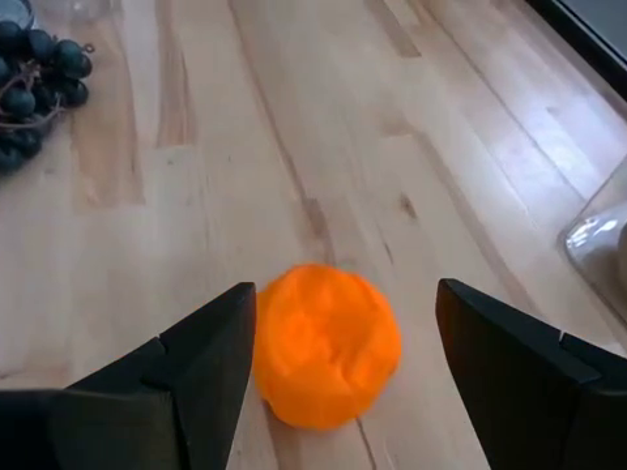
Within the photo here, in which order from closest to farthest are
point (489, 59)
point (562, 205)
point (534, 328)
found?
point (534, 328) → point (562, 205) → point (489, 59)

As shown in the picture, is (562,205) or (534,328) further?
(562,205)

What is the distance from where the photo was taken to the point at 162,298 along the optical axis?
238mm

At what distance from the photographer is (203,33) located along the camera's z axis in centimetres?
37.9

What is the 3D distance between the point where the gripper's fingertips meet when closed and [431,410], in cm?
14.7

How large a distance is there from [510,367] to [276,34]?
15.26 inches

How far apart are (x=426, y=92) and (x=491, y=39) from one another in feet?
0.440

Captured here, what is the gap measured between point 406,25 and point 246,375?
431mm

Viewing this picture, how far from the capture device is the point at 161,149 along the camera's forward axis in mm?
297

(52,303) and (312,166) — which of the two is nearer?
(52,303)

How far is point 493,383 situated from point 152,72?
34.7 centimetres

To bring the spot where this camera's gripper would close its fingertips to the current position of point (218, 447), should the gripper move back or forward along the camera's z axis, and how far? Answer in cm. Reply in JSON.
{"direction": "back", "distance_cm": 3.1}

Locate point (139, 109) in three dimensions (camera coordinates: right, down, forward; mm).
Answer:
(-130, -94, 316)

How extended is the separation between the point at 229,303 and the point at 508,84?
0.401 metres

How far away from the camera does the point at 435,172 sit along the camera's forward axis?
321 mm

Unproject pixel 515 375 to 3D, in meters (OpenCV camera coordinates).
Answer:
(0.035, 0.024, 0.073)

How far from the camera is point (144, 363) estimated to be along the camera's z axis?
0.065 metres

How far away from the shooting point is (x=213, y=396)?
7.4cm

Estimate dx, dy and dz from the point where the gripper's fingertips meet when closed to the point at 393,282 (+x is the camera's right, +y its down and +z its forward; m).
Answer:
(0.039, 0.012, 0.154)

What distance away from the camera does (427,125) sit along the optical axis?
34.9cm

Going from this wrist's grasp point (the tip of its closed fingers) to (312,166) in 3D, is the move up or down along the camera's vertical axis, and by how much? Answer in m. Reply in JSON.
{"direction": "up", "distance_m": 0.067}

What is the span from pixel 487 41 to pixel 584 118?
127 millimetres

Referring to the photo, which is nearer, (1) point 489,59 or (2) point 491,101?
(2) point 491,101

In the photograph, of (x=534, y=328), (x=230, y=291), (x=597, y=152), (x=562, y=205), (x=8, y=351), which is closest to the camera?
(x=534, y=328)

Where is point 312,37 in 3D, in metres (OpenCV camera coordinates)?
(-0.001, -0.187, 0.398)

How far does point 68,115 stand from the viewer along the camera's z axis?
0.994ft

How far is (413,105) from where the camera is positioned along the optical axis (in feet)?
1.187
